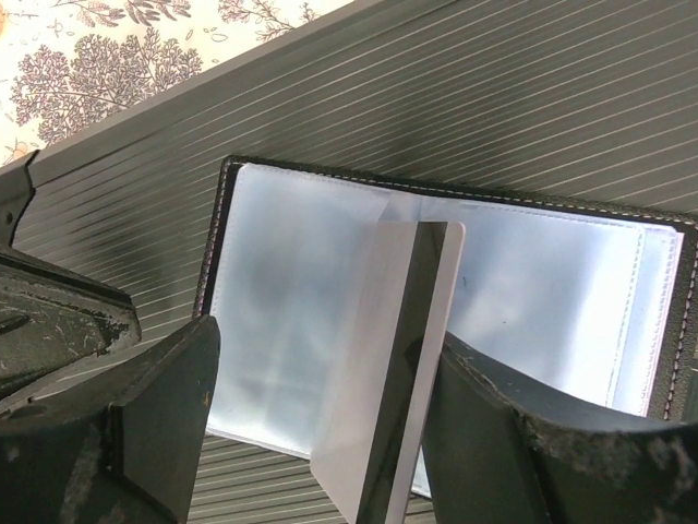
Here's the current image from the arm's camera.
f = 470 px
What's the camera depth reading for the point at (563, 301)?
5.7 inches
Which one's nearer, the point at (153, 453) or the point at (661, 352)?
the point at (153, 453)
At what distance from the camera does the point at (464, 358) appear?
4.1 inches
